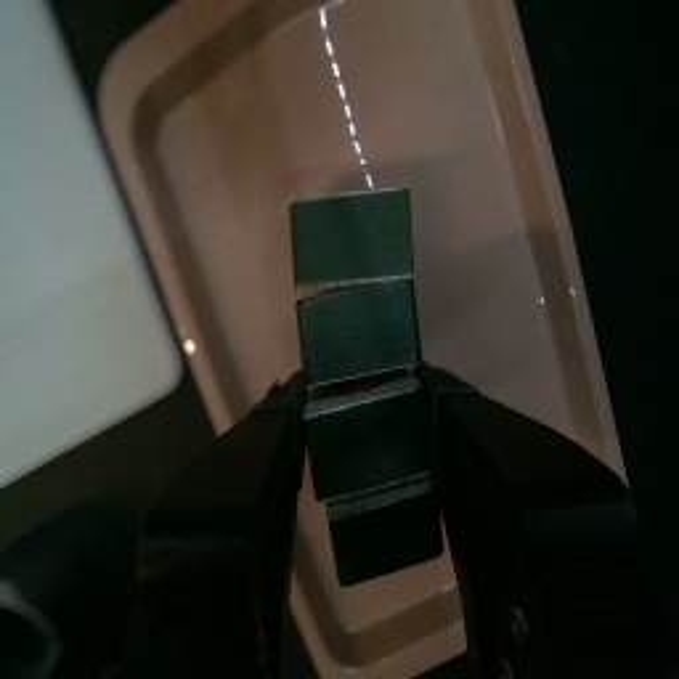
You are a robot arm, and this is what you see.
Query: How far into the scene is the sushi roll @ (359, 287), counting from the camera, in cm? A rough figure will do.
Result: 12
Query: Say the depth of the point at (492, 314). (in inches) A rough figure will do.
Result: 8
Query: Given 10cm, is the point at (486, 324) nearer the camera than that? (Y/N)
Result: N
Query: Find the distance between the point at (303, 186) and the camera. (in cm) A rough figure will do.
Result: 18
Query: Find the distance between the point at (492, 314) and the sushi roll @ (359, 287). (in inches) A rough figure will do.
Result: 4
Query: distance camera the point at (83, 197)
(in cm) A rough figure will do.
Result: 17
